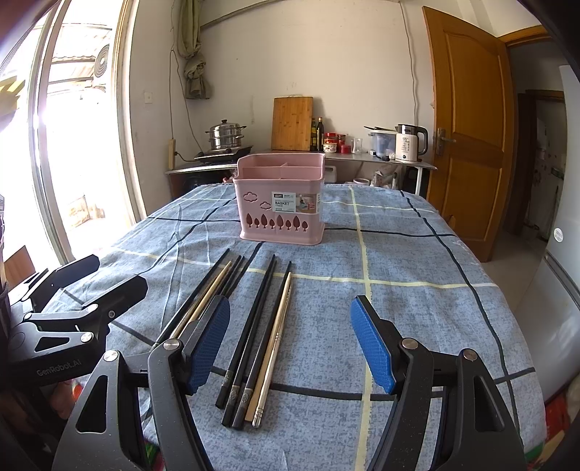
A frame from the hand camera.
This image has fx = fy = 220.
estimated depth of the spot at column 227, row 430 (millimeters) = 123
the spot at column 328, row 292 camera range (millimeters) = 264
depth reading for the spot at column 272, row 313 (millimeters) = 241
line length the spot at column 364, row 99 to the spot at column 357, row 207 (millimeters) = 1372
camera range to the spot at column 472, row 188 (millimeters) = 1163
